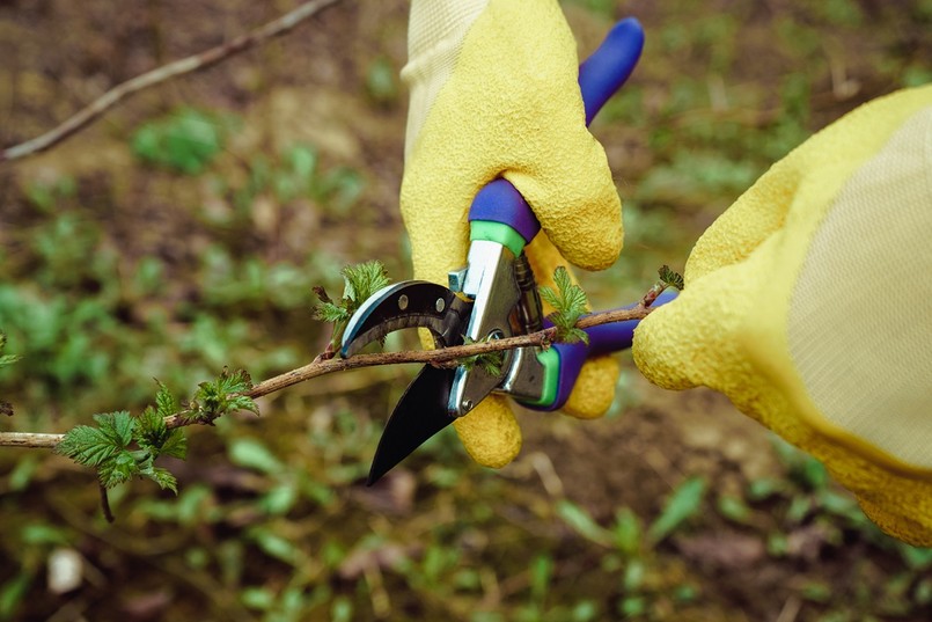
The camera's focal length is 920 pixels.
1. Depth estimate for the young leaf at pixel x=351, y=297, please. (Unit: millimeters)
317 millimeters
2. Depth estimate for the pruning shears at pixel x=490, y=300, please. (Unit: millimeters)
350 millimeters
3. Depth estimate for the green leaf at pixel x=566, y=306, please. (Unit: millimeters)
330 millimeters
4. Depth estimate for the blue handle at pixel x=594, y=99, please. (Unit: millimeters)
381 millimeters
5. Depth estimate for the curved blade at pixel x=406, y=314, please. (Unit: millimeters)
321 millimeters
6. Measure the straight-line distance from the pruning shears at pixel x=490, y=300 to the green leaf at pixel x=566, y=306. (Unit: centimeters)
3 centimeters
